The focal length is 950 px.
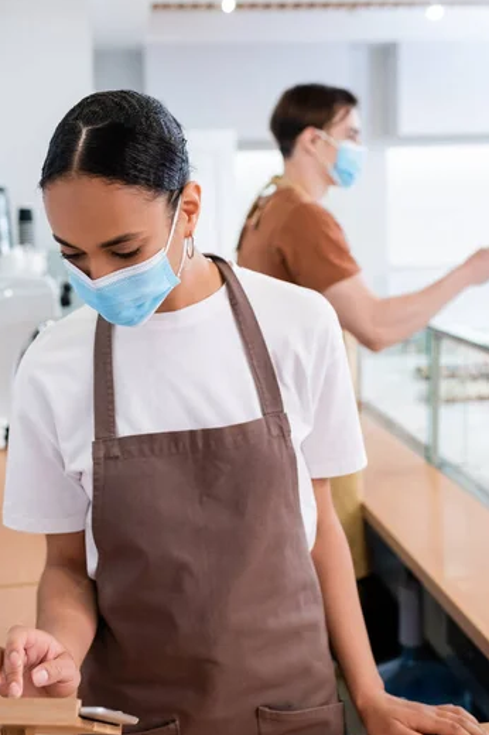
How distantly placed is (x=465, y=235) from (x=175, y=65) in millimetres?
2507

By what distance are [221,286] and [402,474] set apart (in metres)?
1.57

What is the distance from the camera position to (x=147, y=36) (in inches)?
234

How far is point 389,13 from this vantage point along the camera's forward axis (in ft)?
18.2

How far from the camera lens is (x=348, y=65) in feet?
21.9

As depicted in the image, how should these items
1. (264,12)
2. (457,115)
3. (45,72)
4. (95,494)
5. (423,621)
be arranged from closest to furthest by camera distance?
(95,494)
(423,621)
(45,72)
(264,12)
(457,115)

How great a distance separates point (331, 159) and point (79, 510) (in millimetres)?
1306

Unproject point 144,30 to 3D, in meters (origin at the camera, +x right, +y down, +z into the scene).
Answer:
(-0.60, -2.03, 5.70)

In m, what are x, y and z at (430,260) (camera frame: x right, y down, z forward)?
(1.39, -0.80, 7.11)

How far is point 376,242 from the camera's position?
697 centimetres

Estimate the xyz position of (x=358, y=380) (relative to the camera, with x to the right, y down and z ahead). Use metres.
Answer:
(0.38, 0.05, 3.20)

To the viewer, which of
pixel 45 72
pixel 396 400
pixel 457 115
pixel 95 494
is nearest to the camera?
pixel 95 494

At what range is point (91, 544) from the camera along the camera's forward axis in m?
1.16

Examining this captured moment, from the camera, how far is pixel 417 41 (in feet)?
21.5

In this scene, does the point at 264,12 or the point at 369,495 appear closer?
the point at 369,495

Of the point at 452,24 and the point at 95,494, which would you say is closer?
the point at 95,494

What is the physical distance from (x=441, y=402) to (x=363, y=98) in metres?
4.72

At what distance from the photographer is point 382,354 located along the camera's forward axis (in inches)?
122

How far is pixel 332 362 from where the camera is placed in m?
1.18

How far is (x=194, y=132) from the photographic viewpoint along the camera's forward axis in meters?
6.21

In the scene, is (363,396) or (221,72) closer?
(363,396)

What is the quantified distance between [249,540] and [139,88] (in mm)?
6095

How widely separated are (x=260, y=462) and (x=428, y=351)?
1621mm
